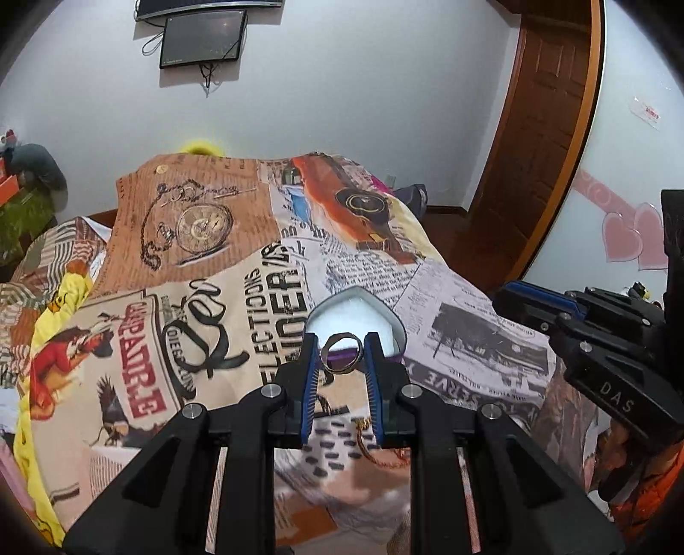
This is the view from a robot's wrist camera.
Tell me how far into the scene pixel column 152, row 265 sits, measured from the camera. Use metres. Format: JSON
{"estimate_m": 0.403}
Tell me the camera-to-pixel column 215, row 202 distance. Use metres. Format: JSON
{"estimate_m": 0.520}
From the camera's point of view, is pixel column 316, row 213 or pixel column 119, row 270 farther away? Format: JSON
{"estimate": "pixel column 316, row 213"}
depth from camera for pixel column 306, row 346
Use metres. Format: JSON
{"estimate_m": 0.108}
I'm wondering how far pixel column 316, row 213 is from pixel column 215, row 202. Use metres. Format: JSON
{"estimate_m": 0.241}
